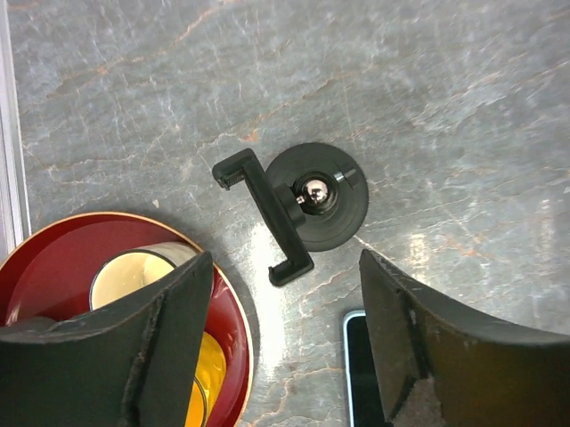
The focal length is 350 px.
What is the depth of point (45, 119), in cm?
38.4
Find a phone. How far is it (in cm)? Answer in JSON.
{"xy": [365, 405], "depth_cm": 36.1}
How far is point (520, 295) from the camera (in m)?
0.357
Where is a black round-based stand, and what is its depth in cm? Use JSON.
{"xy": [325, 180], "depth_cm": 19.5}
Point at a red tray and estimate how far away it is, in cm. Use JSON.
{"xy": [46, 276], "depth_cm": 38.7}
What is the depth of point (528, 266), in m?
0.356
